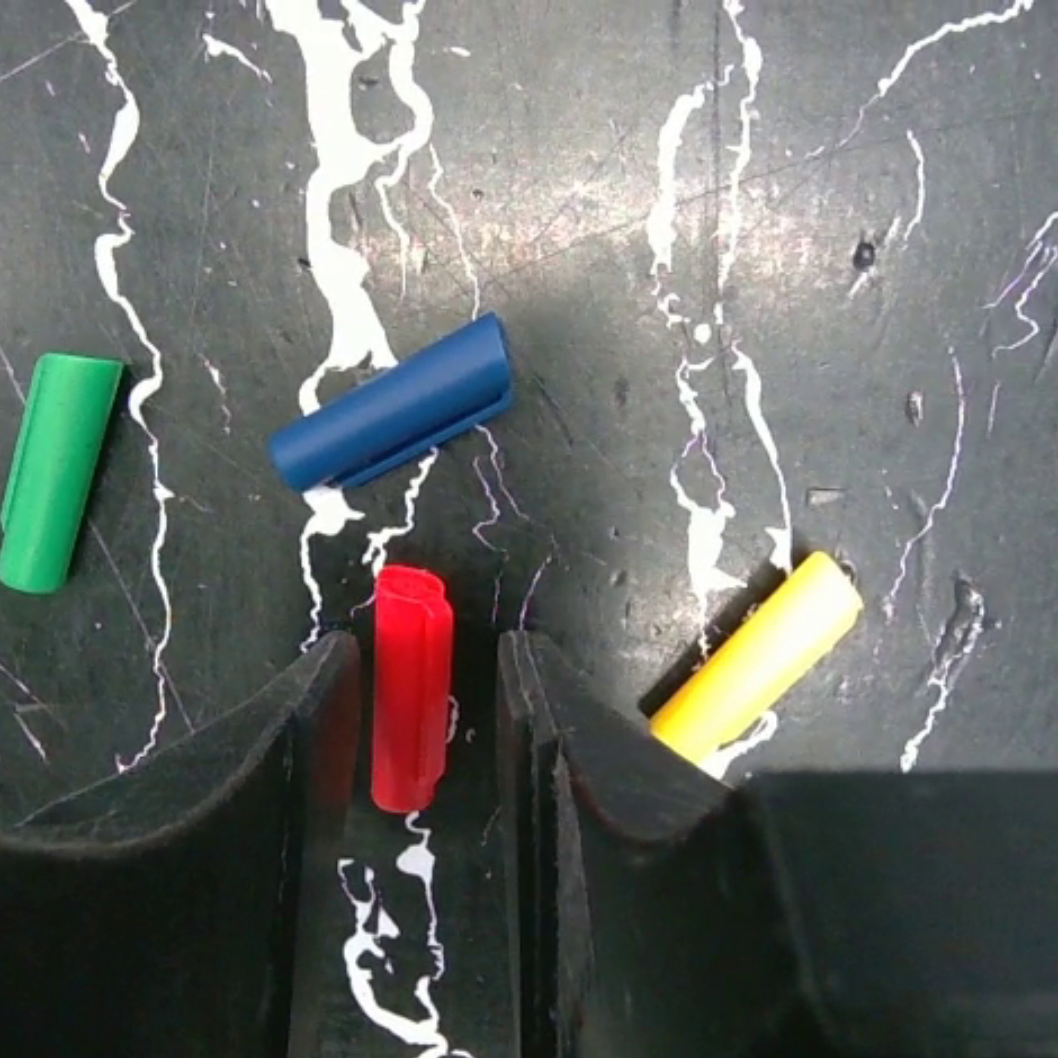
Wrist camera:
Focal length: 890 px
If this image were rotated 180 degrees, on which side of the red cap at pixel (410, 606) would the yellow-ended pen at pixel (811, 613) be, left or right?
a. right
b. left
b. left
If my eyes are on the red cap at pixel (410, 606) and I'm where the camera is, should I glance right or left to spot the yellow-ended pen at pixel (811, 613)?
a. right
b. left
a. right
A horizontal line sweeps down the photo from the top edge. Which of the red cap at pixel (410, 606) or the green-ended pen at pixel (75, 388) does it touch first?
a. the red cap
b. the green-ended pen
b. the green-ended pen
